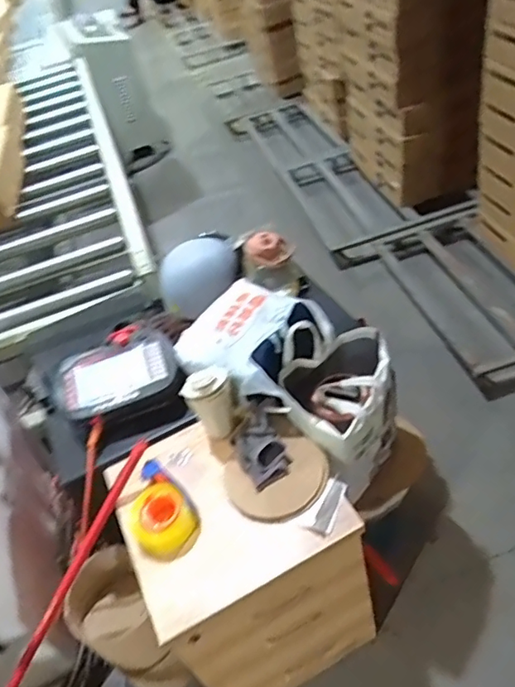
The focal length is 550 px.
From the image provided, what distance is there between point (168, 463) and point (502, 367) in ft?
4.346

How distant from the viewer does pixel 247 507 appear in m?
1.056

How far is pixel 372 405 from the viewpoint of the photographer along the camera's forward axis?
113.0 cm

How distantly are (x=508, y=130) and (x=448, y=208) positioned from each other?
828 mm

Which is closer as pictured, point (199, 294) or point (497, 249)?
point (199, 294)

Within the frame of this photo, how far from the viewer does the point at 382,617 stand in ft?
4.331

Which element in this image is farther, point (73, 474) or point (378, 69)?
point (378, 69)

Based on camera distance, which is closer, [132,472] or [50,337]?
[132,472]

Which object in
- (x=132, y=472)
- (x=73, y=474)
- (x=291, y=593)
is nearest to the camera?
(x=291, y=593)

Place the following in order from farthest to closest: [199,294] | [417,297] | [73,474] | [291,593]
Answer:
[417,297], [199,294], [73,474], [291,593]

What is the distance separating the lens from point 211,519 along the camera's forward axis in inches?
41.57

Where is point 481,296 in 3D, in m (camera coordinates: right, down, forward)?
(0.855, -0.179, 2.105)

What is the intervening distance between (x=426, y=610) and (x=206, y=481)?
0.743 meters

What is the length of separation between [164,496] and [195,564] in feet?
0.450

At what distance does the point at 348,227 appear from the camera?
2709mm

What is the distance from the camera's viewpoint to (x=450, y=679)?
4.301 feet

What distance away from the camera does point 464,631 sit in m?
1.378

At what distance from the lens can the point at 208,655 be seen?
1010 mm

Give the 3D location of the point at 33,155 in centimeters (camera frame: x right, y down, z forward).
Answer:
(-94.0, -79.1, 231.5)

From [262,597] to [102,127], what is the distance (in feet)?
6.581

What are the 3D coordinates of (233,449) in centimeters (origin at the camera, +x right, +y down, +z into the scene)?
(-5.1, 22.0, 115.2)

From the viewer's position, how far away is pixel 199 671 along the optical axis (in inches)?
41.14

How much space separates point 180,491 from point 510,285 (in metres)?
1.604
